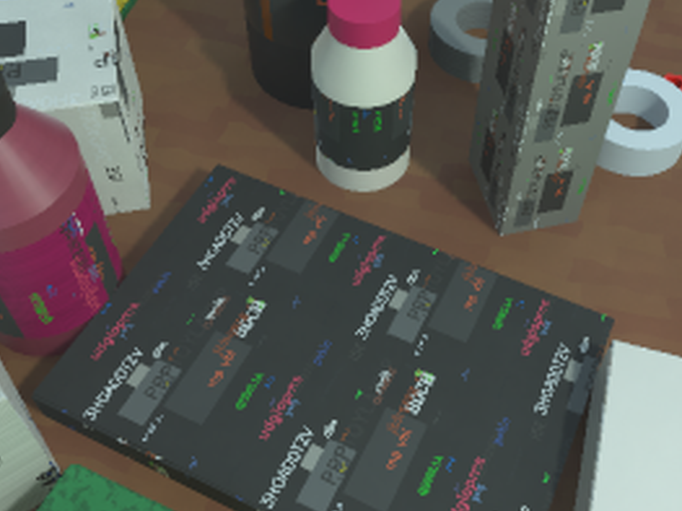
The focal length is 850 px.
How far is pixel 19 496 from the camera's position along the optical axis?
1.012ft

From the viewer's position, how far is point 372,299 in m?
0.35

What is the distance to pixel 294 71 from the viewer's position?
41.7 cm

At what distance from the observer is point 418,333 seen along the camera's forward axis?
340 mm

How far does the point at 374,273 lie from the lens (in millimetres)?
357

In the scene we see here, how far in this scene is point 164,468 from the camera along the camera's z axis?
31.7 centimetres

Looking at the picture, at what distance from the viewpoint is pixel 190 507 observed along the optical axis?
0.32 metres
